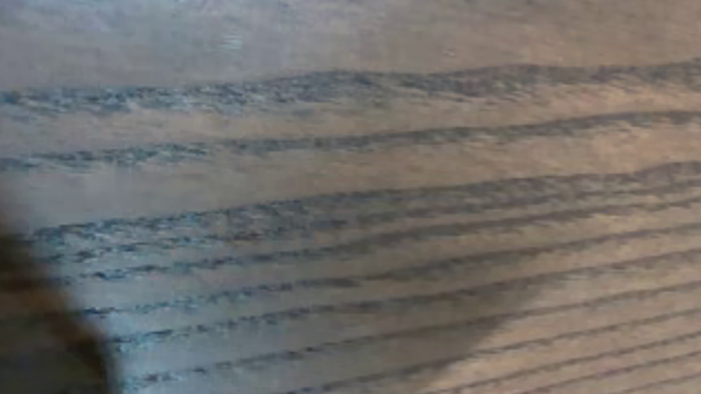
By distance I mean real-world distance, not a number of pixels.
range the spot at (468, 14) to the spot at (63, 268): 6 cm
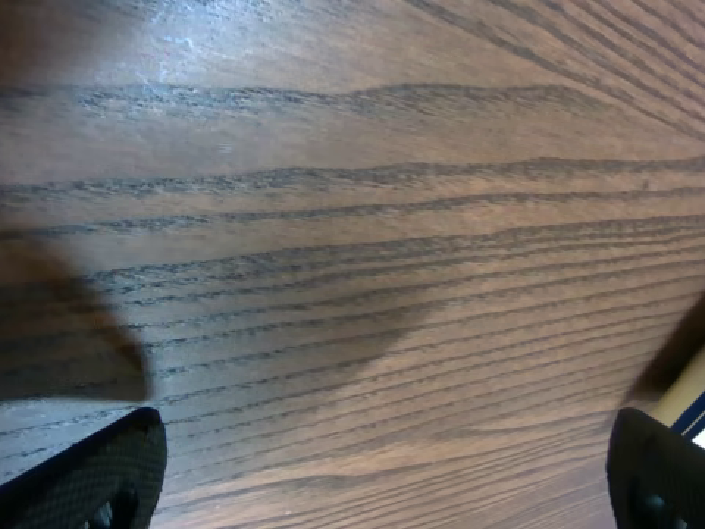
range the spot at (50, 454) to the spot at (356, 265): 8 cm
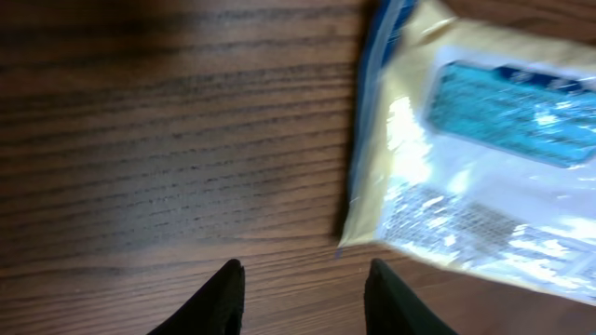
range the spot at (250, 224) to the spot at (320, 177): 4 cm
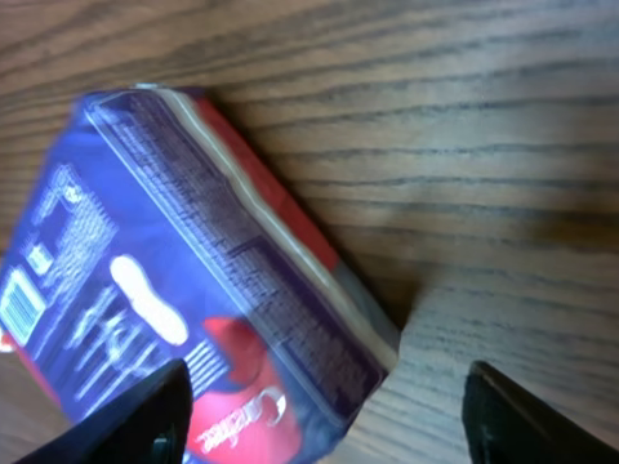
range the spot at (321, 440) to the spot at (553, 21): 12 cm
